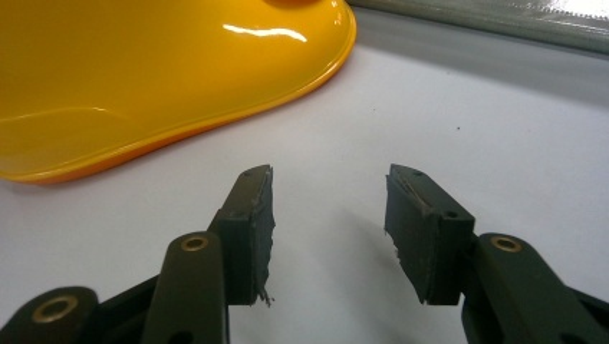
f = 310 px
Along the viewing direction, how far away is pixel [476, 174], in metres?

~0.134 m

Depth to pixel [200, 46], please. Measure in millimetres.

~155 mm

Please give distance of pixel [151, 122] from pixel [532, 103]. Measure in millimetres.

~187 mm

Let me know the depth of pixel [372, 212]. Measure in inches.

~5.2 in

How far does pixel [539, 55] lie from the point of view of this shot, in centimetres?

~16.9 cm

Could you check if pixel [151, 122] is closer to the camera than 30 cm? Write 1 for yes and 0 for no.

1

